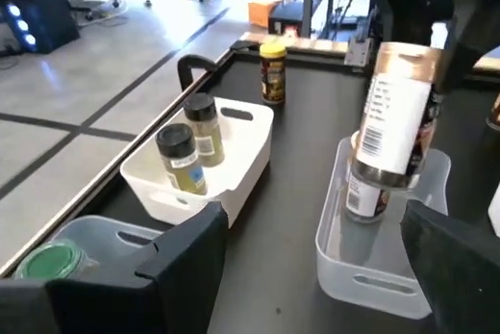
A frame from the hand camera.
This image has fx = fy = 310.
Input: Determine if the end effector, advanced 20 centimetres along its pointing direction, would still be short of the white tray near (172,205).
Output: yep
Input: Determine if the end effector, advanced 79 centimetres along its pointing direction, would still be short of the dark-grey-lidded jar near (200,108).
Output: nope
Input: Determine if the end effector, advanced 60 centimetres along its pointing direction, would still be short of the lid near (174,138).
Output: nope
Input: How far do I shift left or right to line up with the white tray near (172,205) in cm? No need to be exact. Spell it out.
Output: left: fifteen centimetres
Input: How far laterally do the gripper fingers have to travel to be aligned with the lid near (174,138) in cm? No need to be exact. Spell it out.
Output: left: fifteen centimetres
